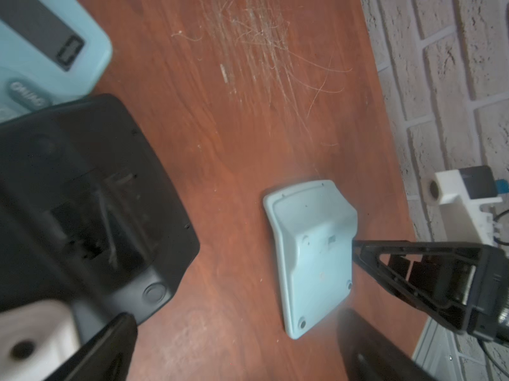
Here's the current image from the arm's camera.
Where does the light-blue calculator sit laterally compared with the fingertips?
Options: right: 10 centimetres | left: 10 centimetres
left: 10 centimetres
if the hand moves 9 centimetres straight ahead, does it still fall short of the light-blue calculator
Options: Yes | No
No
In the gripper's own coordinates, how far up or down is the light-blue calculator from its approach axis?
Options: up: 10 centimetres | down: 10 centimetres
up: 10 centimetres
